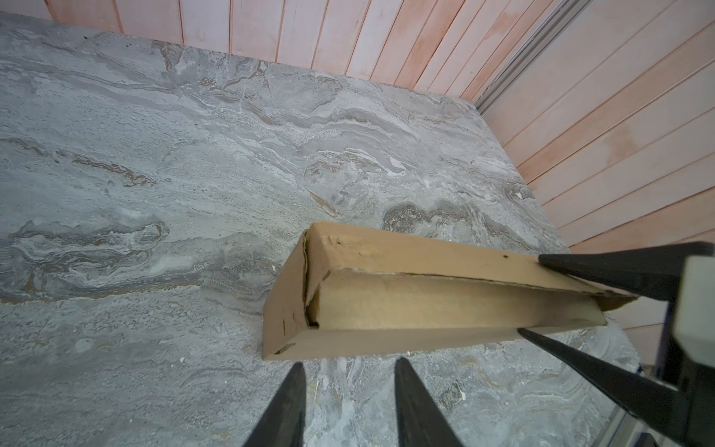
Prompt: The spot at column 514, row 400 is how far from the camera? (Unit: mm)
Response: 343 mm.

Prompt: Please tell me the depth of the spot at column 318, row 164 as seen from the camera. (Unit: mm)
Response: 384 mm.

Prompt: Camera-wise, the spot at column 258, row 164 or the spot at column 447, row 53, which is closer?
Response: The spot at column 258, row 164.

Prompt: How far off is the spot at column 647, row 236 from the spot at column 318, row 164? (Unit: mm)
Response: 717 mm.

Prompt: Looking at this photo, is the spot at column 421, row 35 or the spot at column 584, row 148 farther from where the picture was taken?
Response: The spot at column 584, row 148.

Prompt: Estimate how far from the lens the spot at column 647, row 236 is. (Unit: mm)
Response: 541 mm.

